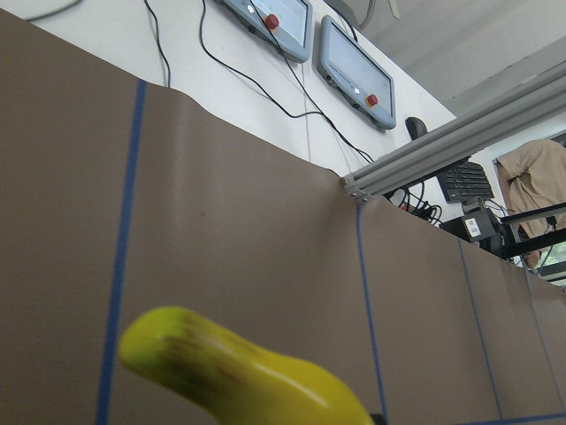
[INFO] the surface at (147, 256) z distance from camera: 0.423 m
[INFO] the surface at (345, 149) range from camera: 0.984 m
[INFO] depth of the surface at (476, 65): 2.338 m
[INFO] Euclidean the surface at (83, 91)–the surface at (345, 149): 0.656 m
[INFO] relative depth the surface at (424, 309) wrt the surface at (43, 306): 0.424 m
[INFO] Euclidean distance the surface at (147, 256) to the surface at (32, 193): 0.119 m
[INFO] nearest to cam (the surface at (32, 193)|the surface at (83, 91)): the surface at (32, 193)
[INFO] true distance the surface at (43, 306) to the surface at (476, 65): 2.555 m
